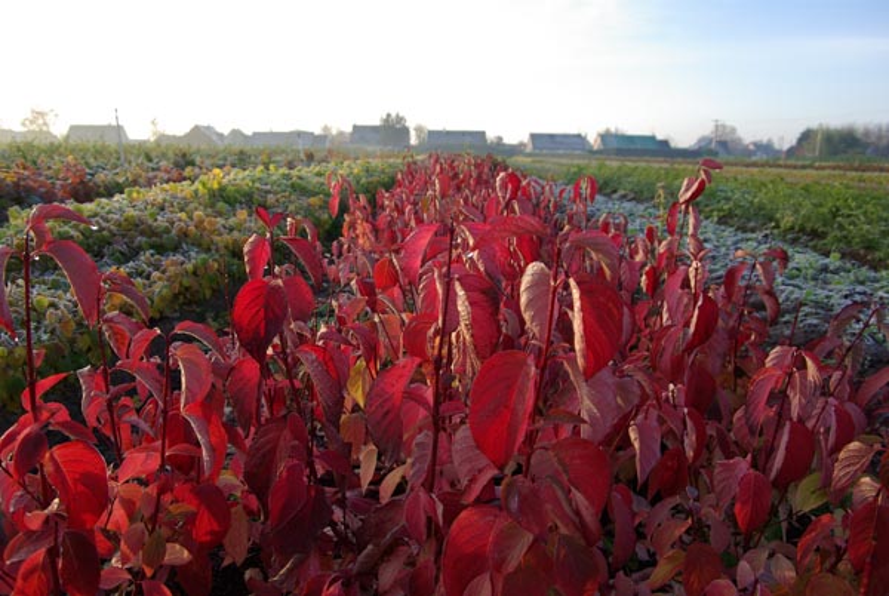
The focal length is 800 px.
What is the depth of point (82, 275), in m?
0.590
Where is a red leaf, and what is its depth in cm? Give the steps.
Position in the image: (503, 404)
Opposite edges: (492, 461), (511, 350)
Size in the image = √((511 - 492)² + (461 - 350)²) = 113 px
Real size ≈ 8.3 cm
Depth = focal length × real size / size in the image = 800 × 8.3 / 113 = 58.8 cm
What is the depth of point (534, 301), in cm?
58.9
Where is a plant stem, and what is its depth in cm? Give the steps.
Position in the image: (440, 362)
Opposite edges: (431, 489), (452, 220)
Size in the image = √((452 - 431)² + (489 - 220)²) = 270 px
Real size ≈ 20.4 cm
Depth = focal length × real size / size in the image = 800 × 20.4 / 270 = 60.4 cm
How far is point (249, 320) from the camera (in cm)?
59.5
